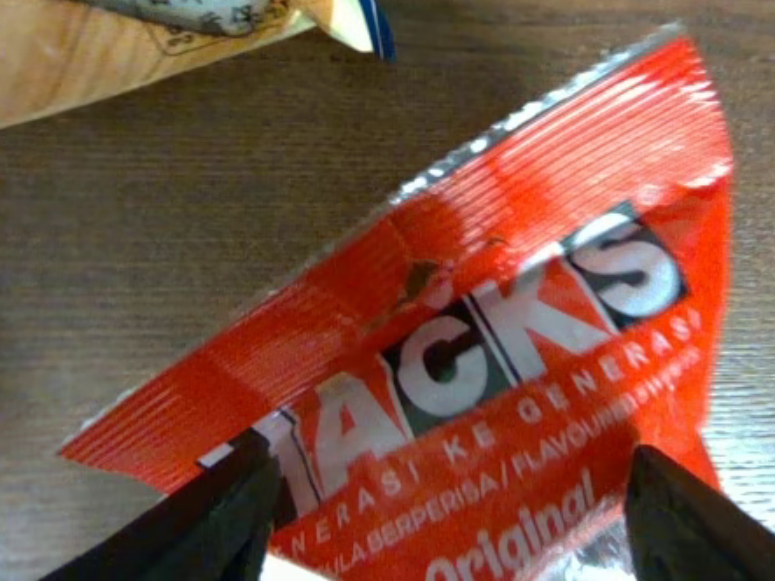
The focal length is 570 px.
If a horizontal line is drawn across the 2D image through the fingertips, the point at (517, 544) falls below it.
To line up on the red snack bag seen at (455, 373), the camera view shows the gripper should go up.
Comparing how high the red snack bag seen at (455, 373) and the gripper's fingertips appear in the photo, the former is higher.
